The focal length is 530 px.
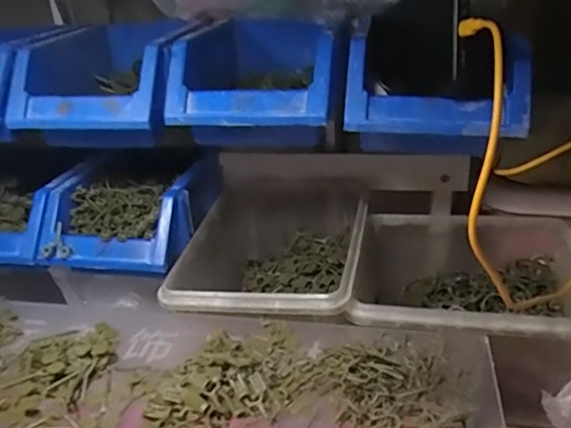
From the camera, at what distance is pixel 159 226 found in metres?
0.453

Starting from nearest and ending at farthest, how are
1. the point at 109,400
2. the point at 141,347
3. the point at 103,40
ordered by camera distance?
1. the point at 109,400
2. the point at 141,347
3. the point at 103,40

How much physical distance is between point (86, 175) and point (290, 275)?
23.4 centimetres

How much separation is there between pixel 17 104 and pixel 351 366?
327mm

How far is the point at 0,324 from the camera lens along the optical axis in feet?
1.429

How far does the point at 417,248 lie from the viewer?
1.858ft

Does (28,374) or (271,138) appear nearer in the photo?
(28,374)

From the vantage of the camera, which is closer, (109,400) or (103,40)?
(109,400)

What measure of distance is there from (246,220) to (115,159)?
0.509 feet

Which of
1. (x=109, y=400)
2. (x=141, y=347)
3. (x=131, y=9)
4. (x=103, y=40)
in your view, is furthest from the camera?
(x=131, y=9)

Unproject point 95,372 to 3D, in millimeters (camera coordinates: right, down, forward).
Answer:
(-134, 112, 371)

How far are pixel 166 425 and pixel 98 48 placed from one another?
1.242ft

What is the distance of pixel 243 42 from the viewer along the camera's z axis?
21.07 inches

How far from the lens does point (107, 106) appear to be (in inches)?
15.89

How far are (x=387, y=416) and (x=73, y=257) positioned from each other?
0.976ft

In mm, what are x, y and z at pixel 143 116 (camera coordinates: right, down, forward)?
(-108, -74, 400)

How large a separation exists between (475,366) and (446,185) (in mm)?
234

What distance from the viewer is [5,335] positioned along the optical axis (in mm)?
419

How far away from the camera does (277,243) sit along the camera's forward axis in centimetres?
60.4

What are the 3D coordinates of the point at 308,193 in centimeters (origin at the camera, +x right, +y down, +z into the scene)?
(2.5, -2.2, 58.9)

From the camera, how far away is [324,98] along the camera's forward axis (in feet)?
1.214

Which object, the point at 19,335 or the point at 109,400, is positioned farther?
the point at 19,335

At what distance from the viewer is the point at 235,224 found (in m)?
0.584
